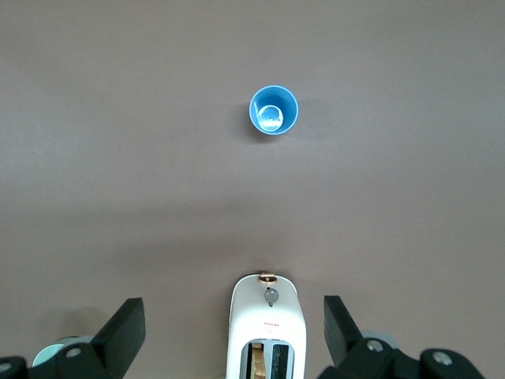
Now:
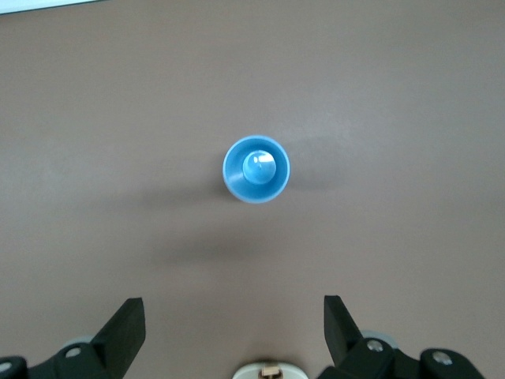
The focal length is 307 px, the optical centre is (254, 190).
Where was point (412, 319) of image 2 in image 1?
[378, 245]
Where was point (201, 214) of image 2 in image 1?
[222, 151]
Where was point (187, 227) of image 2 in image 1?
[210, 161]
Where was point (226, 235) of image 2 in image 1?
[241, 170]
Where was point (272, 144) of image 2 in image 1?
[286, 94]
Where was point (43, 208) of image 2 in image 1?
[90, 137]
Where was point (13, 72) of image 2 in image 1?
[77, 23]
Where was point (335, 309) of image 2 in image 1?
on the gripper
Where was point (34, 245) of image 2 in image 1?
[80, 168]
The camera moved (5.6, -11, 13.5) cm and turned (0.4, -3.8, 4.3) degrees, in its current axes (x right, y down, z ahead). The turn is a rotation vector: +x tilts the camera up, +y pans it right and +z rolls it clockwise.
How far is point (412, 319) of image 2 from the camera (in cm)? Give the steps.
In image 1: (378, 245)
Lens distortion: small
Without the rotation = (378, 245) rotated by (-0.4, 3.8, -4.3) degrees = (407, 238)
Parallax in y = 238 − 319 = -81 px
Pixels from centre = 238 − 190 = 48 px
Depth = (focal length × move down − pixels from centre × move ahead) ÷ parallax = (307 × (-11) − 48 × 13.5) ÷ (-81) = (-3377 − 648) ÷ (-81) = -4025 ÷ (-81) = 49.7 cm
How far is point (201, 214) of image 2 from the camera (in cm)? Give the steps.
In image 1: (222, 151)
Lens distortion: small
Without the rotation = (222, 151) rotated by (-0.4, 3.8, -4.3) degrees = (240, 155)
Parallax in y = 155 − 214 = -59 px
Pixels from centre = 155 − 190 = -35 px
Depth = (focal length × move down − pixels from centre × move ahead) ÷ parallax = (307 × (-11) − (-35) × 13.5) ÷ (-59) = (-3377 − (-472.5)) ÷ (-59) = -2904.5 ÷ (-59) = 49.2 cm
